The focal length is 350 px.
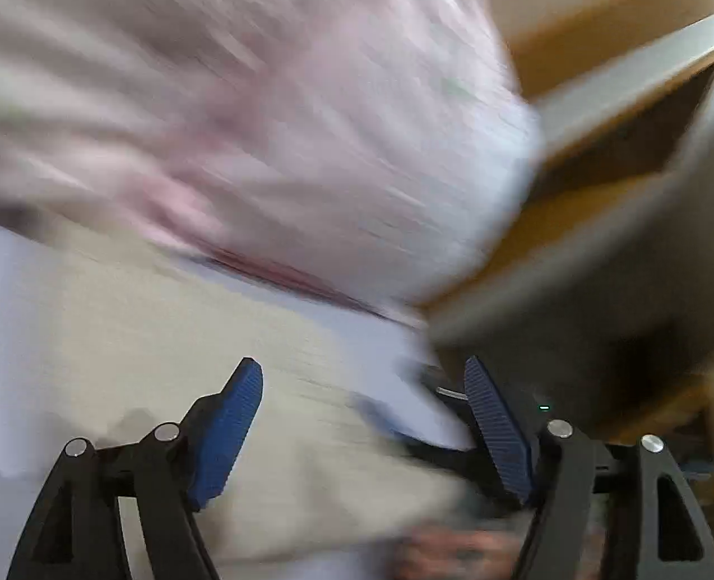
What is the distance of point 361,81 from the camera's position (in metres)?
0.217

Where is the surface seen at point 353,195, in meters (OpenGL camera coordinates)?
(-0.003, 0.076, -0.273)

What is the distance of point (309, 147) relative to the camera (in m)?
0.227

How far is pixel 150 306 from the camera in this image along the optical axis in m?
0.189

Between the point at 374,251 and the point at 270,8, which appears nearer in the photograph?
the point at 270,8

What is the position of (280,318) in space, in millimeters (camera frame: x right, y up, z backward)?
(-69, -25, -307)

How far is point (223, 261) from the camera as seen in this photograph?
283 mm

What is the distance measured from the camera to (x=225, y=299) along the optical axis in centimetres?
25.4

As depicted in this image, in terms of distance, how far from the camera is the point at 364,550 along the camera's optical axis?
21.6 centimetres

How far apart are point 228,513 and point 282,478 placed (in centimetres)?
5.3

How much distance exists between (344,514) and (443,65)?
1.196 feet

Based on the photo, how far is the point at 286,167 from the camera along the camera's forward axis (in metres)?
0.232

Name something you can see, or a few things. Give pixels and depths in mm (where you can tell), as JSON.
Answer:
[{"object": "cream cable-knit sweater", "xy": [292, 411]}, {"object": "pale pink crumpled pillow", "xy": [227, 91], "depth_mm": 198}]

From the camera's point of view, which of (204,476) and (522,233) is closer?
(204,476)

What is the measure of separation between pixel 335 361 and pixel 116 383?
22.7 cm

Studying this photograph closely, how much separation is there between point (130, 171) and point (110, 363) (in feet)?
0.367

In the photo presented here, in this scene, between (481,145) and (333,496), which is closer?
(333,496)

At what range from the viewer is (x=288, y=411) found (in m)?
0.249
